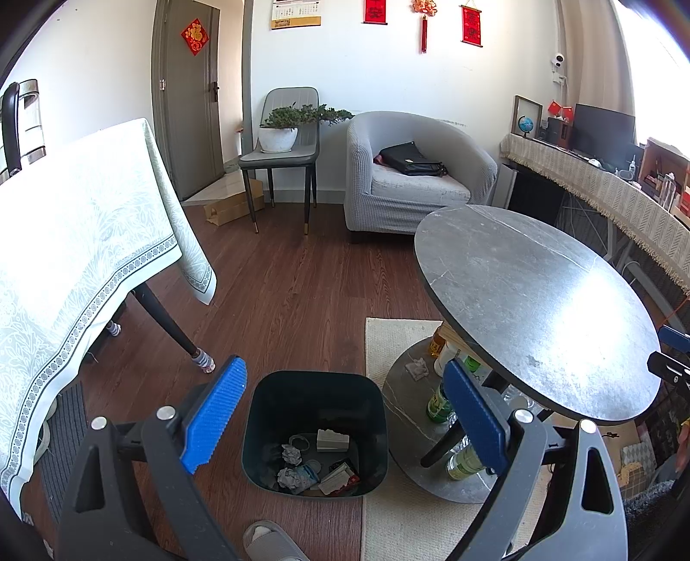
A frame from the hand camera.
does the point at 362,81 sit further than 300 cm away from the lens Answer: No
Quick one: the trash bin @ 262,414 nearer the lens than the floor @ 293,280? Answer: Yes
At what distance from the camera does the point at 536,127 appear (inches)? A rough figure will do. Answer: Depth: 49 in.
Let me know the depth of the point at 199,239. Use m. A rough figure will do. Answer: Roughly 1.42 m.
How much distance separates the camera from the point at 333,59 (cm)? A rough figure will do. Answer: 119 cm or so.
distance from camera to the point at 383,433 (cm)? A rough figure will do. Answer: Around 39 cm.
